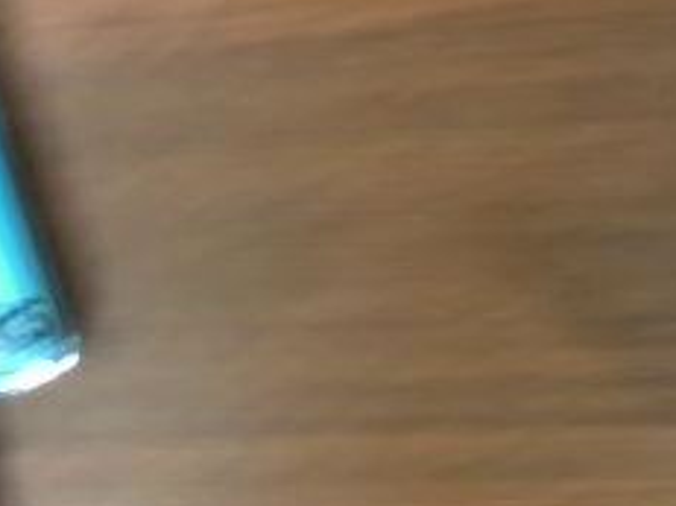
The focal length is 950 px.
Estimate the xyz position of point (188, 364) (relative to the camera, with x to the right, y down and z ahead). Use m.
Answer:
(-0.029, 0.022, 0.191)

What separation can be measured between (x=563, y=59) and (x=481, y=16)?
0.62 inches

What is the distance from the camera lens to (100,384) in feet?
0.64

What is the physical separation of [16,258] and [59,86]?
3.3 cm

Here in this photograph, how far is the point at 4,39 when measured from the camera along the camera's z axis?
167 millimetres

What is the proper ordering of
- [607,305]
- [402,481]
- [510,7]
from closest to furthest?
[510,7]
[607,305]
[402,481]

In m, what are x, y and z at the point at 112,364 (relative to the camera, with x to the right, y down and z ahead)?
(-0.045, 0.022, 0.193)

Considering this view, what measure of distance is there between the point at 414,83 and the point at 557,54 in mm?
25

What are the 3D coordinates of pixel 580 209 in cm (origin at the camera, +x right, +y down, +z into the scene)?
(4.4, -0.8, 16.9)

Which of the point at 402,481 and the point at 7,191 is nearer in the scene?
the point at 7,191

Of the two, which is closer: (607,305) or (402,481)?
(607,305)

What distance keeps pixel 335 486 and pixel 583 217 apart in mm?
78

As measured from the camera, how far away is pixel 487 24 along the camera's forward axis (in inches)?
6.21

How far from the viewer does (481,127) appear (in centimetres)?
16.5

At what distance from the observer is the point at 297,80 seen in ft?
0.54

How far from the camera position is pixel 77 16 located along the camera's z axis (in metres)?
0.16

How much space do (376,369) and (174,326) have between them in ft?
0.13

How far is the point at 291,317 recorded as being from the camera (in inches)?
7.26

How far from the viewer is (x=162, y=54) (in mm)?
166

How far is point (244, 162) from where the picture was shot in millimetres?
172

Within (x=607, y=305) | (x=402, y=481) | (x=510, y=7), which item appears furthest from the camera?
(x=402, y=481)
